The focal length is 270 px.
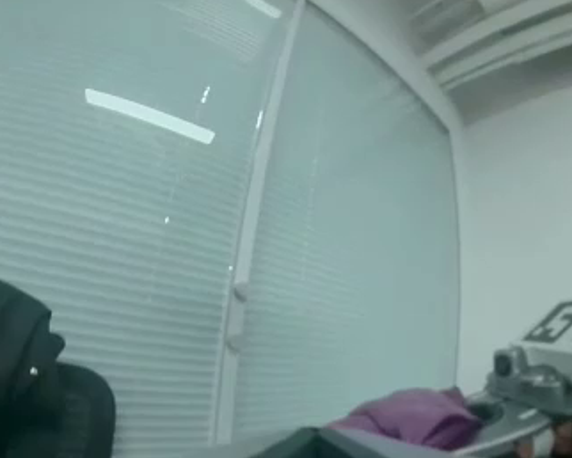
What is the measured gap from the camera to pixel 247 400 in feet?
1.631

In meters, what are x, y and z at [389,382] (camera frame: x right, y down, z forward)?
(0.345, 0.490, 0.738)

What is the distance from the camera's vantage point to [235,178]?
2.116ft

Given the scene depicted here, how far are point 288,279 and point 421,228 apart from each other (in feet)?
2.317

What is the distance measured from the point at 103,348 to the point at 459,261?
145.6 centimetres

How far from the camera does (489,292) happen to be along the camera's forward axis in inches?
43.98

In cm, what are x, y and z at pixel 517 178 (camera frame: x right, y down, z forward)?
(127.9, -35.8, 125.5)

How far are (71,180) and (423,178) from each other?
1.259 m

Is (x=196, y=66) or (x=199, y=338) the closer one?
(x=199, y=338)

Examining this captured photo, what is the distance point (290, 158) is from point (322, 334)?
0.484m

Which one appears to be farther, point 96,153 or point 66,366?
point 96,153

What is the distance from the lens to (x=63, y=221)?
42.8 centimetres

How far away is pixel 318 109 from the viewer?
88.0cm

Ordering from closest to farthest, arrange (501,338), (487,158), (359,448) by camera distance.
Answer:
(359,448)
(501,338)
(487,158)

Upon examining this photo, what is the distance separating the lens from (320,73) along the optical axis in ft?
3.096

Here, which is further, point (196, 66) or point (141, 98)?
point (196, 66)

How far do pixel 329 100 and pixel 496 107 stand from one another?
1.465 metres

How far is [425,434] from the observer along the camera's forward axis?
10.5 centimetres

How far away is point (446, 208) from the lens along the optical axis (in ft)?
4.073

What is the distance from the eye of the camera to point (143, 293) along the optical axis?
0.469m

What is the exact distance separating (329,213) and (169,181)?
432 mm

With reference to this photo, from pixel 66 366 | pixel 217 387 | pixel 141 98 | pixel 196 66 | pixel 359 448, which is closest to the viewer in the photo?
pixel 359 448

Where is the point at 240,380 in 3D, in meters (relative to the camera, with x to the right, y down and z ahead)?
(-0.101, 0.320, 0.505)
